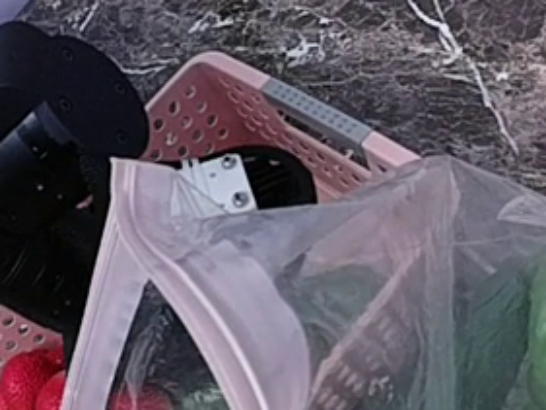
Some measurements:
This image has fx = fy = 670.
<question>Tell me the distance from the viewpoint to the surface at (510, 113).</question>
<answer>The estimated depth of the surface at (510, 113) from the camera is 16 inches.</answer>
<question>How far does the surface at (510, 37) sit from the surface at (274, 164)?</question>
<answer>As the crow flies, the surface at (274, 164) to the surface at (510, 37) is 9 inches.</answer>
<question>Which is the closer of the two, the surface at (8, 282) or the surface at (193, 43)?</question>
<answer>The surface at (8, 282) and the surface at (193, 43) differ in depth, and the closer of them is the surface at (8, 282).</answer>
<question>which is deeper the surface at (234, 30) or the surface at (510, 37)</question>
<answer>Of the pair the surface at (234, 30) and the surface at (510, 37), the one farther out is the surface at (234, 30).</answer>
<question>Depth of the surface at (274, 164) from the viewer?</question>
<answer>The surface at (274, 164) has a depth from the camera of 12 inches.</answer>
